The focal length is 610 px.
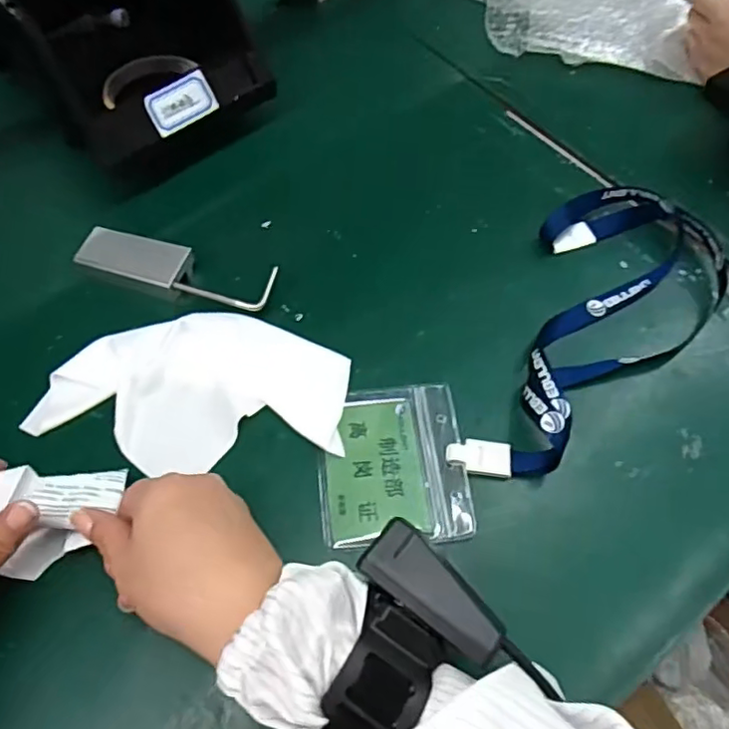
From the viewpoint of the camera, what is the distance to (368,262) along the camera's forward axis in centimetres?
45.5

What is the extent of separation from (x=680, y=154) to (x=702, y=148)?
0.020 metres

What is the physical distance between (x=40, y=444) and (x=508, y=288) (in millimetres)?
328

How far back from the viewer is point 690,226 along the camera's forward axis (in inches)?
17.45

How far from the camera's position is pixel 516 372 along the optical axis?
40.4 centimetres

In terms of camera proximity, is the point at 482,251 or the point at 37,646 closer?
the point at 37,646

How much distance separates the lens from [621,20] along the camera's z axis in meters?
0.564

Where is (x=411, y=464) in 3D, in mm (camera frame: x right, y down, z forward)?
(28, 60, 368)

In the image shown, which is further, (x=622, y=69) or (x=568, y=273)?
(x=622, y=69)

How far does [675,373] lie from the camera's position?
0.407m

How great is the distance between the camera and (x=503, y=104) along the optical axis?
53.3 cm

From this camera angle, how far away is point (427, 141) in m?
0.516

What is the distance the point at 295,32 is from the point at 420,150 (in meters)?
0.198

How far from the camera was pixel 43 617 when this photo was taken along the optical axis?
1.062 feet

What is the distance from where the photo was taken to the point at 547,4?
579 millimetres

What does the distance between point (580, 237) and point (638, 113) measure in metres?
0.169

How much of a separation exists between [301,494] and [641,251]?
0.302 meters

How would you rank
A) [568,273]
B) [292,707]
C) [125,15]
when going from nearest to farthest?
[292,707], [568,273], [125,15]

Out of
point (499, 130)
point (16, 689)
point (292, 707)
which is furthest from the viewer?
point (499, 130)

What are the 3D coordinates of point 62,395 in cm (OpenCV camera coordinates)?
(-19.4, 2.0, 38.5)

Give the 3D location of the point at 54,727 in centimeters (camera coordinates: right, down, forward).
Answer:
(-15.6, 18.2, 30.2)

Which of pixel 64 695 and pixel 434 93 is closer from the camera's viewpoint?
pixel 64 695

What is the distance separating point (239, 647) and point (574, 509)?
0.210 meters
